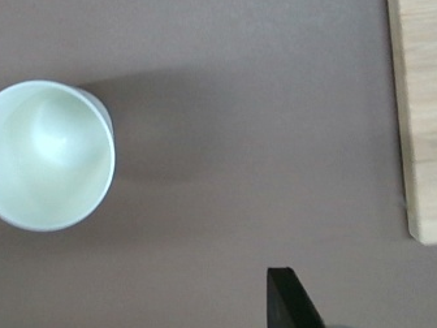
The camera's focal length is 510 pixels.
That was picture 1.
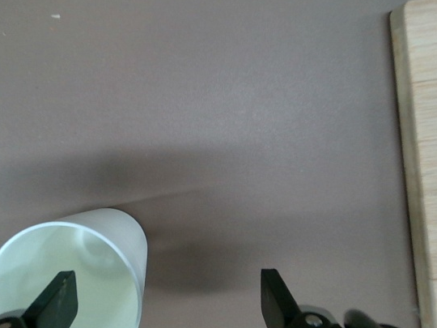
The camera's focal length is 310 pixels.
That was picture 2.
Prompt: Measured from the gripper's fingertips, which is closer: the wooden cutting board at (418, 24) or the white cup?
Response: The white cup

